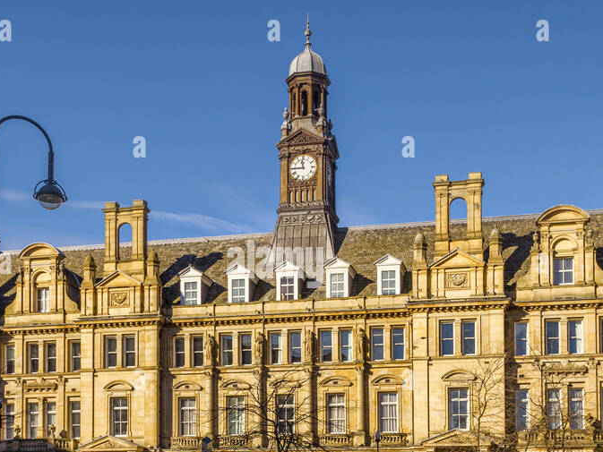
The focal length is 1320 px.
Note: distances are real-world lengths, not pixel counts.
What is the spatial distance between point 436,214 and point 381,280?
518cm

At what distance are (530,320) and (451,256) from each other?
5.75 metres

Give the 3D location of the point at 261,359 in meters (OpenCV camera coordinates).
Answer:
(-2.41, 7.98, 78.50)

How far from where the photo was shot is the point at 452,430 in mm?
72567

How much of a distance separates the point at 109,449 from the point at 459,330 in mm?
21810

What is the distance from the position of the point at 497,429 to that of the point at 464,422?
8.40ft

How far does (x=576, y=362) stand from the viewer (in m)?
72.7

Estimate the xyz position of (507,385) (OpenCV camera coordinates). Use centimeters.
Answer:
(1145, 886, 7309)

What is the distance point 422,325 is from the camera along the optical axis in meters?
75.1

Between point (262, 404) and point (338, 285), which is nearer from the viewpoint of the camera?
point (262, 404)

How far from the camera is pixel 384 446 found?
7449 cm

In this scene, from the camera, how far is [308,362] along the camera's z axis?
77.8 m

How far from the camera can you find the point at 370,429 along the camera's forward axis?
7602cm

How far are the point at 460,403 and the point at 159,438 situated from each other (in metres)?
18.2

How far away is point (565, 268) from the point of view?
2943 inches

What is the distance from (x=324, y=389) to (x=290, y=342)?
11.8 feet

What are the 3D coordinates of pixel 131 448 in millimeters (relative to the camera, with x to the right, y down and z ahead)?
(-10040, 13146, 76970)

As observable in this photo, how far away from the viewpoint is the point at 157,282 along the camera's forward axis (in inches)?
3139

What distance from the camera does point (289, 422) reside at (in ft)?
214
